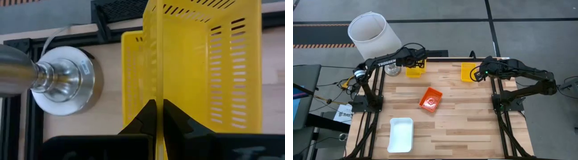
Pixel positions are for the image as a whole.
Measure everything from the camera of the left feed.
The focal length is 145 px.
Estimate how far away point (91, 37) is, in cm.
27.8
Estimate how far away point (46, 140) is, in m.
0.294
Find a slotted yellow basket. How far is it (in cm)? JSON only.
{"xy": [204, 62], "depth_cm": 18.8}
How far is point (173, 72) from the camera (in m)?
0.174
